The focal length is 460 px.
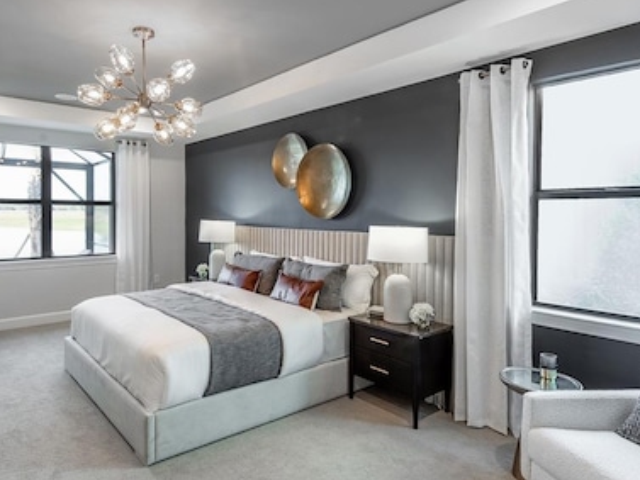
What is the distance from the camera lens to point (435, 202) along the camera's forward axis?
379cm

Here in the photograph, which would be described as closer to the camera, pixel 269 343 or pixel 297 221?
pixel 269 343

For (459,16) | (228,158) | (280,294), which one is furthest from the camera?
(228,158)

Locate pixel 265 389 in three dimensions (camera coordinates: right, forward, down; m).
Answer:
(-0.39, 3.17, 1.02)

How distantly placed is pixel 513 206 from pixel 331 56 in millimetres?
1809

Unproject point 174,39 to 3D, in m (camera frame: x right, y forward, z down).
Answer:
(-1.09, 3.29, -1.48)

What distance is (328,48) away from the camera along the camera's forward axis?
143 inches

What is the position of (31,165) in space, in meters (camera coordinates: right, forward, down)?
(-3.70, 5.55, -0.96)

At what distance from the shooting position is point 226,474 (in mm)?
2583

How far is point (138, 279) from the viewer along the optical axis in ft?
20.2

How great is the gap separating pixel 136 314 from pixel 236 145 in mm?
3061

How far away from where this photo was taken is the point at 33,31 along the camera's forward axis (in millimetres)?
3057

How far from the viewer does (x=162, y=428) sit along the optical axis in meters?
2.64

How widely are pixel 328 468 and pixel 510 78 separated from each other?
272 cm

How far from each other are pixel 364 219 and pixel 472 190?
4.07ft

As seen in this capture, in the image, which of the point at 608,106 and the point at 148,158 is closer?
the point at 608,106

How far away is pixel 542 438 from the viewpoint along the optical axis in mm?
2277

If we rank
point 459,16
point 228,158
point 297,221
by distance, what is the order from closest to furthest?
point 459,16 < point 297,221 < point 228,158

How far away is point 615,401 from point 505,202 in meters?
1.31

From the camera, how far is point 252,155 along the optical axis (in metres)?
5.62

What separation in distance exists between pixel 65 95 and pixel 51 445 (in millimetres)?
3622

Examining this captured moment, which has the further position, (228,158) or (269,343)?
(228,158)

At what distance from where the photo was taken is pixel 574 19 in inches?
107
